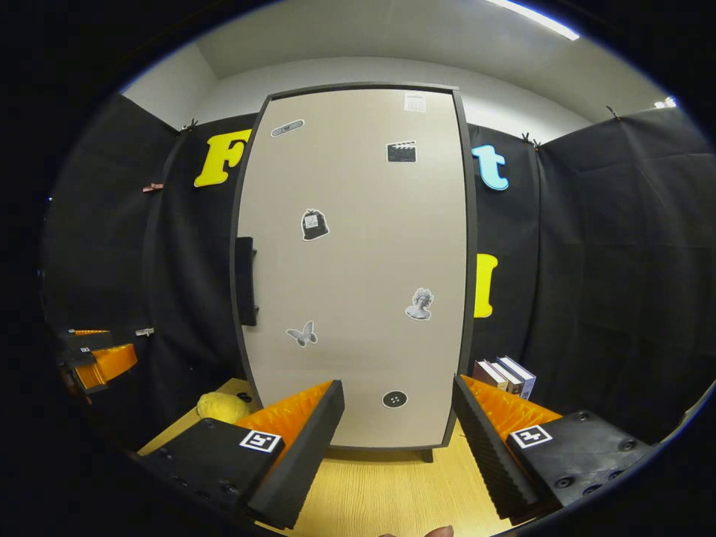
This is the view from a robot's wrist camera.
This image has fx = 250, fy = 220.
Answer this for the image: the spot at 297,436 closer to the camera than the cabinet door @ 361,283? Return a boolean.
true
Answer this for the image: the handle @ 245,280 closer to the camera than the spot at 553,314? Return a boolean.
true
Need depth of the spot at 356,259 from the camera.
~27.6 cm
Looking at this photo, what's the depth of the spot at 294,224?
~28.3 cm
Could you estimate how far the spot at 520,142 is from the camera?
~83.6 cm
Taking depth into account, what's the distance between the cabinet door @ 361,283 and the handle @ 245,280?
~14.4 cm
